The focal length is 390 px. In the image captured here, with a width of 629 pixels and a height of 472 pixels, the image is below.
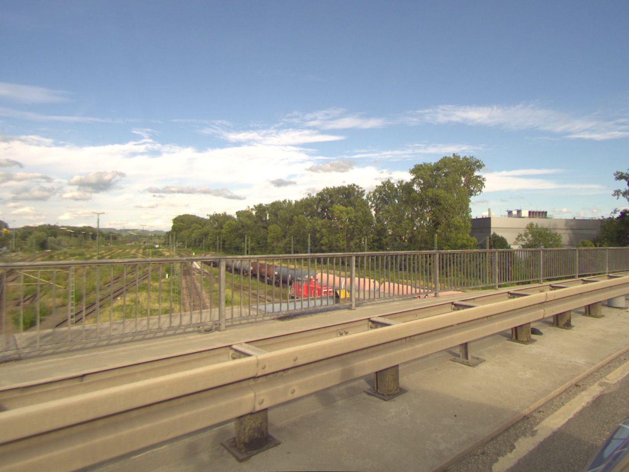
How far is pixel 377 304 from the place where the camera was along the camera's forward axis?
178 feet

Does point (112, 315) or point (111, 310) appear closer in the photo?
point (112, 315)

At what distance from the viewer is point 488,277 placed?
9638 millimetres

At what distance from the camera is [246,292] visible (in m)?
73.6

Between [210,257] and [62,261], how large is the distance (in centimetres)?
164

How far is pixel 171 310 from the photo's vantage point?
51.3 m

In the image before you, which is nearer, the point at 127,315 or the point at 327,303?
the point at 127,315

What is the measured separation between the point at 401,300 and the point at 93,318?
1530 inches

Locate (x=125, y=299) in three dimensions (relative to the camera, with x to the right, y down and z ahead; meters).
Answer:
(-27.56, 8.95, 57.34)

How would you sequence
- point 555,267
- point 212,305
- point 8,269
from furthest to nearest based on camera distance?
point 212,305, point 555,267, point 8,269

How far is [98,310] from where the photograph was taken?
183ft

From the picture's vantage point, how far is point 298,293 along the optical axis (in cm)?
6046

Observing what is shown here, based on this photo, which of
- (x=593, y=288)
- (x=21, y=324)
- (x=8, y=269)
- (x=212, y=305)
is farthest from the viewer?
(x=212, y=305)

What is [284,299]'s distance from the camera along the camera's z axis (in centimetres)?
6211

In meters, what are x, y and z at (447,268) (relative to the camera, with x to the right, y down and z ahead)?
(2.93, 0.68, 8.55)

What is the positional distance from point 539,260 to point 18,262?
38.9ft

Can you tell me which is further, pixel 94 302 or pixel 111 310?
pixel 94 302

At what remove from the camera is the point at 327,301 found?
55523 mm

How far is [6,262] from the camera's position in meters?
3.83

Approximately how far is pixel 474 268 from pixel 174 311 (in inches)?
1873

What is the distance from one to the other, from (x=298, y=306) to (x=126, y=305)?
76.4ft

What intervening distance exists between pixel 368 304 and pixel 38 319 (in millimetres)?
40931

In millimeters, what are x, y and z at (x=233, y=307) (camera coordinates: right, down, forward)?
(-12078, 10224, 58266)
